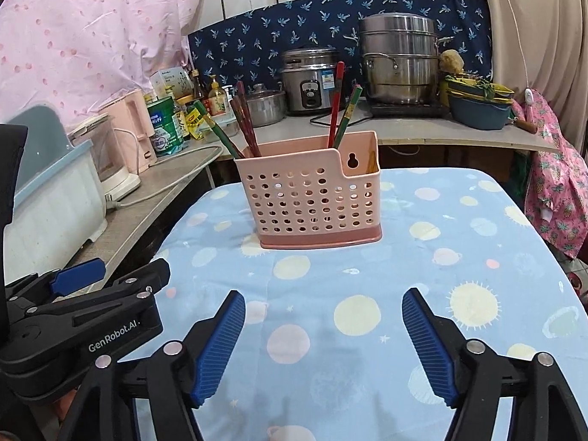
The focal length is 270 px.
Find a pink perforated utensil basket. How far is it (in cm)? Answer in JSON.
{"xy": [311, 196], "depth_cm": 34.0}
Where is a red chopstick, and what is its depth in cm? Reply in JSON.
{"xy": [339, 65], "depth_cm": 26.5}
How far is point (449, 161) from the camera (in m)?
0.78
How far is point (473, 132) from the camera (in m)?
0.68
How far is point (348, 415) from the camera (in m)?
0.19
